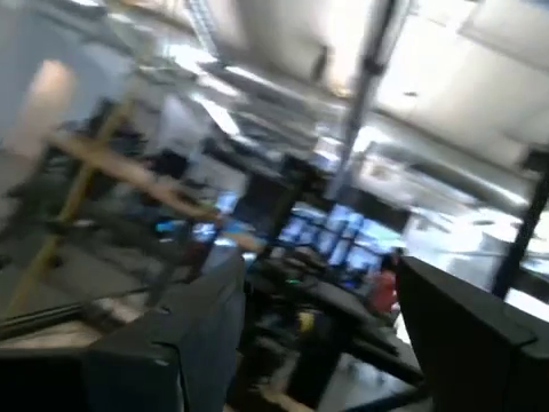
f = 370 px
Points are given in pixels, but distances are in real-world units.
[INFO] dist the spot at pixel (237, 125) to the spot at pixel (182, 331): 4.4 meters.
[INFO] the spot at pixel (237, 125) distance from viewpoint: 4.3 meters.
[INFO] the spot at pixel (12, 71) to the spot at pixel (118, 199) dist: 2.5 meters.
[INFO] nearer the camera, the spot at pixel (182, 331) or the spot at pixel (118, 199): The spot at pixel (182, 331).
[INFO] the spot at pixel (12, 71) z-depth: 3.9 meters.
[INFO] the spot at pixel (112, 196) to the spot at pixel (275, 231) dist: 1.7 meters.
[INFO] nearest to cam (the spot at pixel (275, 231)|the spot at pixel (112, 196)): The spot at pixel (275, 231).
